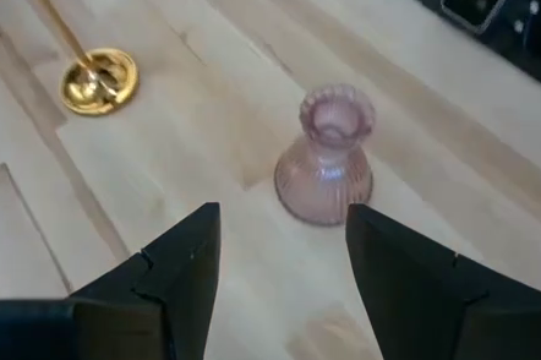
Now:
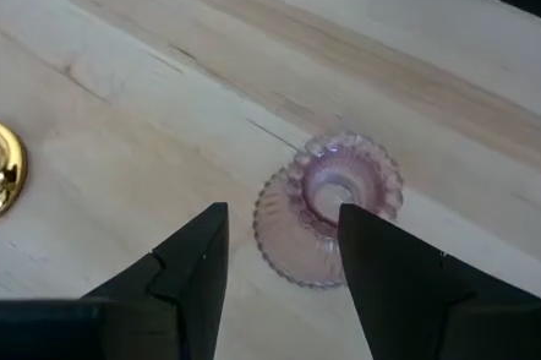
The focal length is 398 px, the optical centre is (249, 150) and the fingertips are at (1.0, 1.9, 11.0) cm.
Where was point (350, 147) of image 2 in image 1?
[347, 96]
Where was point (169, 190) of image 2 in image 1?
[225, 130]
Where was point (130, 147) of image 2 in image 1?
[208, 95]
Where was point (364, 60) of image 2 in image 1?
[394, 83]
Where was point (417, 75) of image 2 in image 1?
[433, 103]
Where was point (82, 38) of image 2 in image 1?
[200, 19]
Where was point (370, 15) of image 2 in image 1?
[408, 53]
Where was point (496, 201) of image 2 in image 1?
[467, 209]
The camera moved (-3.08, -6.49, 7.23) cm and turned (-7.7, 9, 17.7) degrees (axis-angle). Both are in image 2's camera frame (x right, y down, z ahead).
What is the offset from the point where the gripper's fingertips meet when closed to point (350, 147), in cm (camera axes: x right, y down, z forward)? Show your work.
In image 1: (347, 96)
Lens distortion: small
Corrected for the turn = (347, 96) rotated by (7.7, -9, -17.7) degrees = (256, 25)
Shift in y = 25 − 147 = -122 px
Pixels from centre = 25 − 150 = -125 px
Depth = (focal length × move down − pixels from centre × move ahead) ÷ shift = (398 × (-6.49) − (-125) × 7.23) ÷ (-122) = (-2583.02 − (-903.75)) ÷ (-122) = -1679.27 ÷ (-122) = 13.8 cm
Right of the camera = (x − centre x) × depth ÷ focal length = (350 − 249) × 13.8 ÷ 398 = 3.5 cm
Down from the camera = (y − centre y) × depth ÷ focal length = (147 − 150) × 13.8 ÷ 398 = -0.1 cm
From the fingertips = (right, down, depth) − fingertips = (3.5, -0.1, 13.8) − (1.0, 1.9, 11.0) = (2.5, -2.0, 2.8) cm
If I closed now, would that point be between the fingertips? no
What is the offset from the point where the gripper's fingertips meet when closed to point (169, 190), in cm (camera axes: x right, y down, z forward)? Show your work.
In image 1: (225, 130)
Lens distortion: small
Corrected for the turn = (225, 130) rotated by (7.7, -9, -17.7) degrees = (148, 94)
Shift in y = 94 − 190 = -96 px
Pixels from centre = 94 − 150 = -56 px
Depth = (focal length × move down − pixels from centre × move ahead) ÷ shift = (398 × (-6.49) − (-56) × 7.23) ÷ (-96) = (-2583.02 − (-404.88)) ÷ (-96) = -2178.14 ÷ (-96) = 22.7 cm
Right of the camera = (x − centre x) × depth ÷ focal length = (169 − 249) × 22.7 ÷ 398 = -4.6 cm
Down from the camera = (y − centre y) × depth ÷ focal length = (190 − 150) × 22.7 ÷ 398 = 2.3 cm
From the fingertips = (right, down, depth) − fingertips = (-4.6, 2.3, 22.7) − (1.0, 1.9, 11.0) = (-5.6, 0.4, 11.7) cm
If I closed now, would that point be between the fingertips? no
